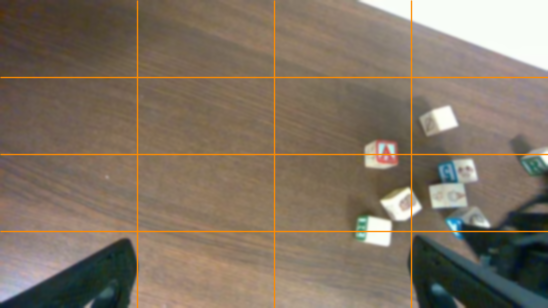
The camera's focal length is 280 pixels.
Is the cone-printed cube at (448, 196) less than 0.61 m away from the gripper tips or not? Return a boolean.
true
